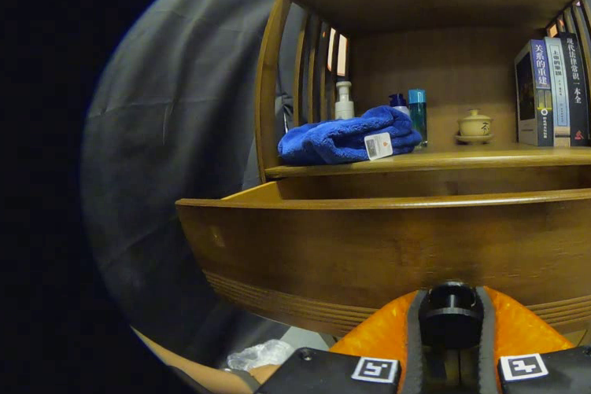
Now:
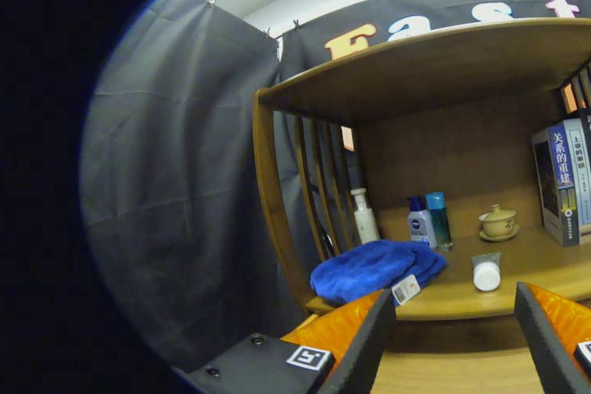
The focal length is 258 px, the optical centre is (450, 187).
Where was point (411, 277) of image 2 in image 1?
[386, 135]
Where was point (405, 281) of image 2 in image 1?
[379, 137]
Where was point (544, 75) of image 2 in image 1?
[532, 7]
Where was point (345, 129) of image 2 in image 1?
[342, 37]
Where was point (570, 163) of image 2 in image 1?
[548, 69]
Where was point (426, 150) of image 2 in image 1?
[413, 62]
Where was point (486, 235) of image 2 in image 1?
[462, 136]
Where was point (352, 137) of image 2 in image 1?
[347, 47]
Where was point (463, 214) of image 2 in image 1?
[442, 121]
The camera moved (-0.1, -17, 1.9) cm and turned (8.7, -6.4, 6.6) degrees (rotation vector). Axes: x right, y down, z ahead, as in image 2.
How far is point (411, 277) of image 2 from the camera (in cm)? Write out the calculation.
In image 1: (386, 135)
Lens distortion: too large to triangulate
Estimated depth ≈ 35.6 cm
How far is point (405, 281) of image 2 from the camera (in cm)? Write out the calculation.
In image 1: (379, 137)
Lens distortion: too large to triangulate
Estimated depth ≈ 34.5 cm
